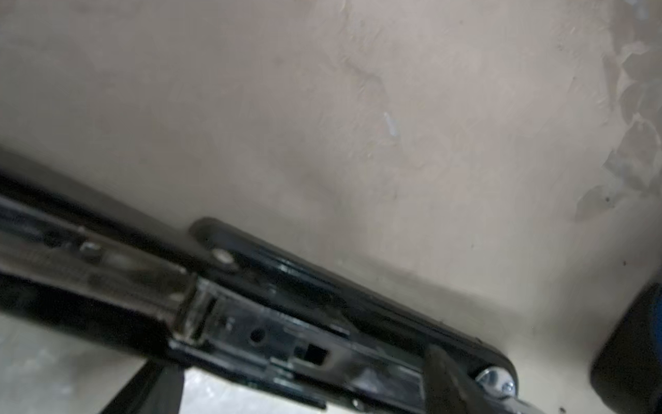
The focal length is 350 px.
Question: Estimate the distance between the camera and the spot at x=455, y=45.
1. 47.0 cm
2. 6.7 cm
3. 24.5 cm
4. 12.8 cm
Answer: 4

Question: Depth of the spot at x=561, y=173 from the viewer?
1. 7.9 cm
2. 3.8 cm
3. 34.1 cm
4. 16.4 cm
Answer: 4

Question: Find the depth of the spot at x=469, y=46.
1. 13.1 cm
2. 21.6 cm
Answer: 1

